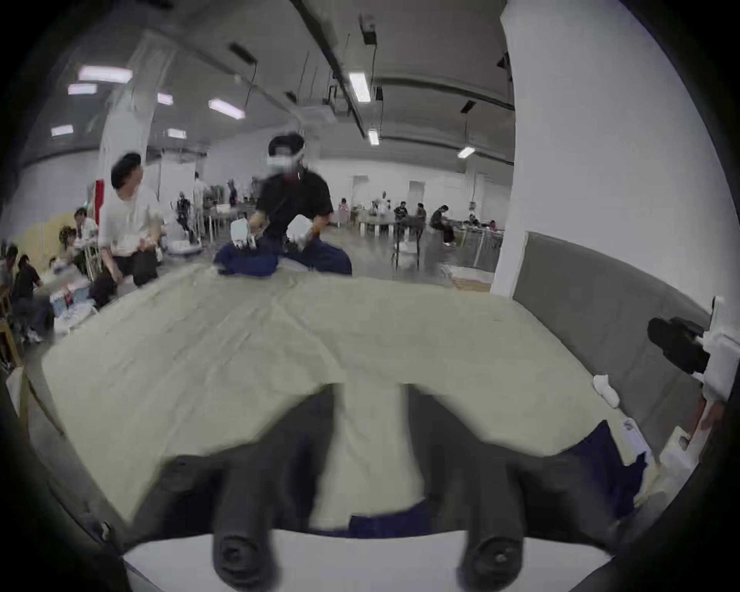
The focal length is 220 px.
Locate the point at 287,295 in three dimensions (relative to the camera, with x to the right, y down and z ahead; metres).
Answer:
(-0.322, -0.008, 0.811)

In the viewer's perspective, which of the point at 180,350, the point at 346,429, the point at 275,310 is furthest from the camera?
the point at 275,310

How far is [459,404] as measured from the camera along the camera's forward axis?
0.395 metres

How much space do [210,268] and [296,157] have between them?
822 millimetres

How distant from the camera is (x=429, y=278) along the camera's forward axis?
9.580 ft

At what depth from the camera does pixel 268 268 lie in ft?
3.388

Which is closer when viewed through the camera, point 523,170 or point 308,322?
point 308,322

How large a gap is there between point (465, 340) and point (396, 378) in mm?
289

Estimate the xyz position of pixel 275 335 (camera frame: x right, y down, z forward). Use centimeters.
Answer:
(-25.8, 10.6, 55.7)

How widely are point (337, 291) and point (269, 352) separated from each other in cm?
43.7

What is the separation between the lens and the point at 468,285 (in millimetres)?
2710

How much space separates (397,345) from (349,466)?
1.150 ft

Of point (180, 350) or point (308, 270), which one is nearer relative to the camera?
point (180, 350)

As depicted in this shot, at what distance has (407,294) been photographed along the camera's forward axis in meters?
0.938

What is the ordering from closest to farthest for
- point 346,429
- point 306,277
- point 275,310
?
point 346,429, point 275,310, point 306,277

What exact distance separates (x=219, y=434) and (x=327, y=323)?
43.0 centimetres

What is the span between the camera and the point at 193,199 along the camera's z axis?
387.4cm

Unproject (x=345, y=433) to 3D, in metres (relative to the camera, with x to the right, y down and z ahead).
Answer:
(-0.042, 0.230, 0.322)

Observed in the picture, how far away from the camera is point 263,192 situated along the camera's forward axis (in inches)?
47.91

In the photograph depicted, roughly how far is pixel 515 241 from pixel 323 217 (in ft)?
4.192

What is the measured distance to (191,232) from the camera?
2887 millimetres

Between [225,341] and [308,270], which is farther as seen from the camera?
[308,270]

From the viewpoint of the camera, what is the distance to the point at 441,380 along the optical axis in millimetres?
461
